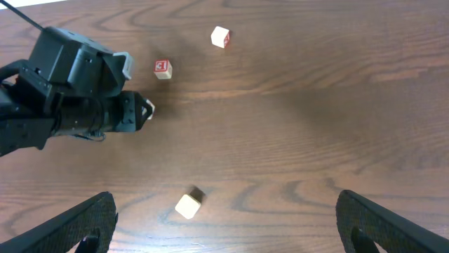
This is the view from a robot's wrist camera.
**What's the camera's distance to the block at pixel 220,34, in cm? Digits only.**
49.4

**Looking at the block at pixel 220,34, how wide is it, in cm? Digits only.**
3.9

